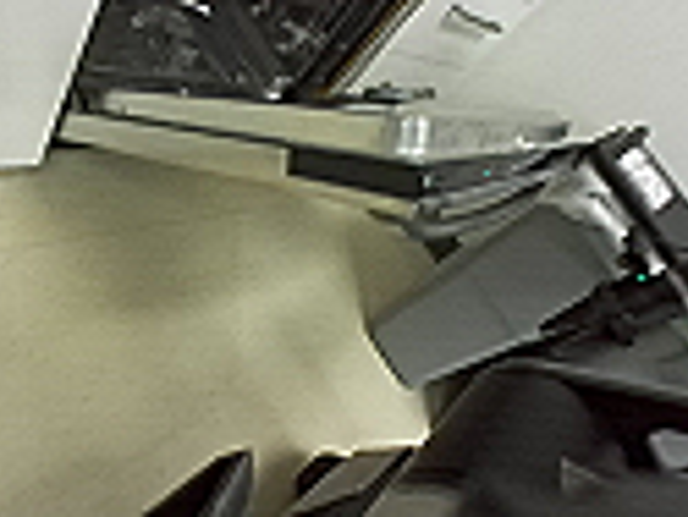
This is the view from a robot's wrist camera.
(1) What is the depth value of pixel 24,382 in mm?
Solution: Approximately 734 millimetres.
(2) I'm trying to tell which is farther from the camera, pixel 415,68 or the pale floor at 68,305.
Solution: Looks like pixel 415,68.
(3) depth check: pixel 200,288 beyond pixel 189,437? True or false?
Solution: true
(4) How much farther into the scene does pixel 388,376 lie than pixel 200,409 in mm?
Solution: The gap is 354 millimetres.
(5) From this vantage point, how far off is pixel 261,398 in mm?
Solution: Close to 967 millimetres.
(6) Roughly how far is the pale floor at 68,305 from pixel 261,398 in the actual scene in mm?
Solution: 387 millimetres or so.
